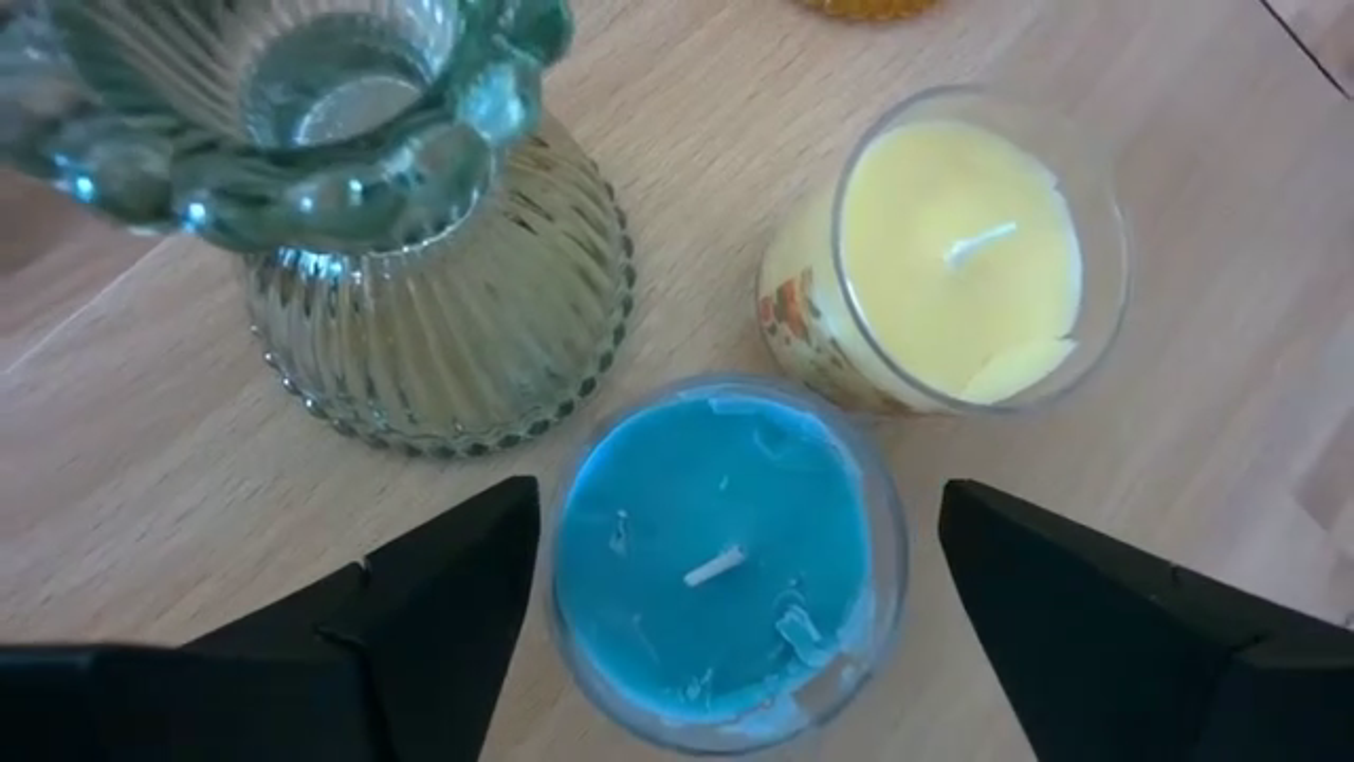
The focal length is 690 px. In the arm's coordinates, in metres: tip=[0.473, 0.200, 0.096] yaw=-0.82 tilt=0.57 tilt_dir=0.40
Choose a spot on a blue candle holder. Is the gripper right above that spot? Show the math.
Blue candle holder: pixel (726, 564)
Going straight down, the gripper lands at: (746, 507)
Gap right in the image ≈ -0.005 m
Gap up in the image ≈ -0.009 m
Image right, in the arm's axes = (cos(yaw), sin(yaw)) = (cos(-0.82), sin(-0.82)) = (0.682, -0.731)
Image up, in the arm's axes = (-sin(yaw), cos(yaw)) = (0.731, 0.682)
Move = gap right · image right + gap up · image up = -0.005 · (0.682, -0.731) + (-0.009) · (0.731, 0.682) = (-0.010, -0.002) m
Goal = tip + move = (0.473, 0.200) + (-0.010, -0.002) = (0.463, 0.198) m
Distance to move = √((-0.010)² + (-0.002)²) = 0.010 m
Lined up (within 0.02 m)? 0.010 < 0.02, so yes
